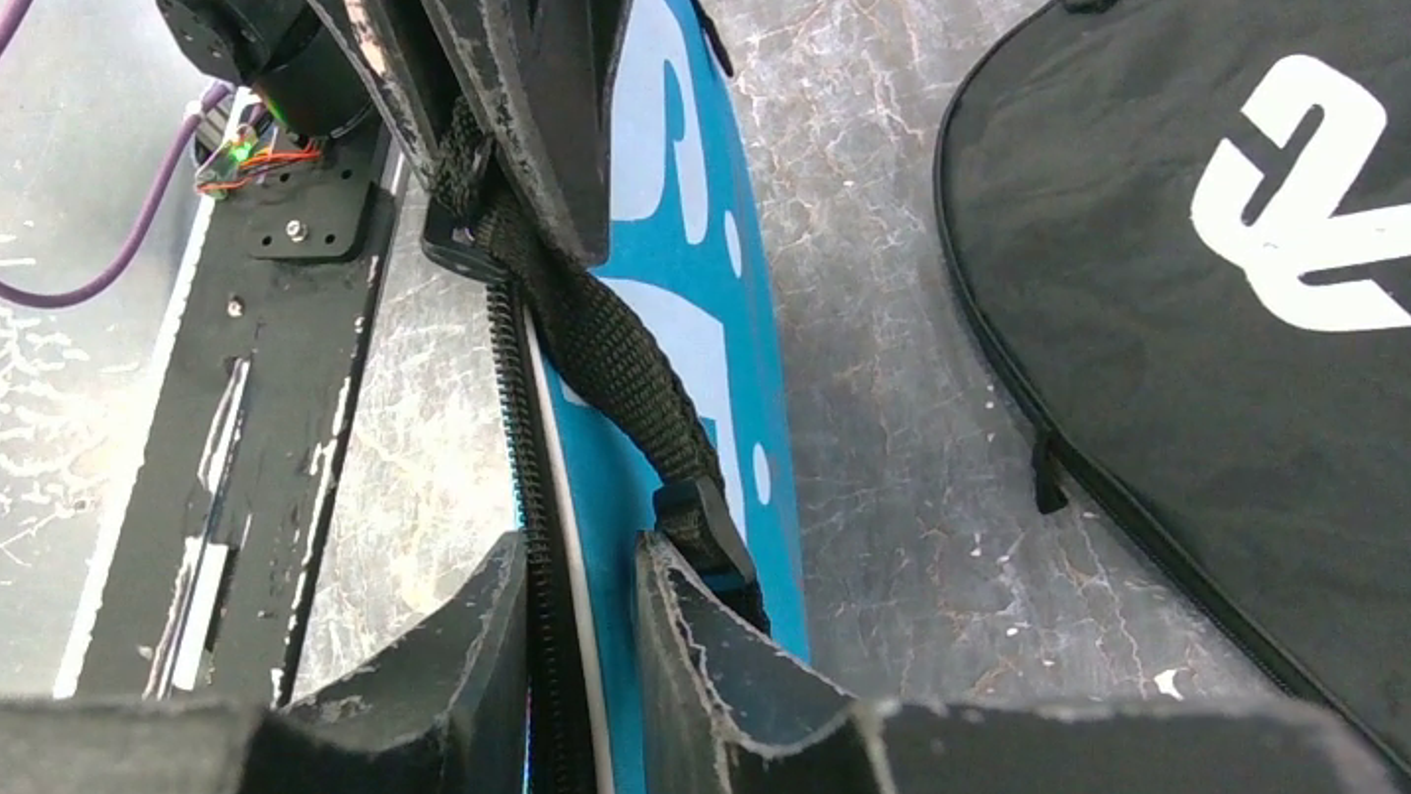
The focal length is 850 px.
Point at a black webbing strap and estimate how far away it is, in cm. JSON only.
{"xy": [485, 241], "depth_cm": 13.1}
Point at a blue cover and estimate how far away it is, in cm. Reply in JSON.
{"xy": [682, 270], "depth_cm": 19.3}
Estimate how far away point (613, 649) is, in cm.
13.7
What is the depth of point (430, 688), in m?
0.081
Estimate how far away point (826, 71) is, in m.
0.408
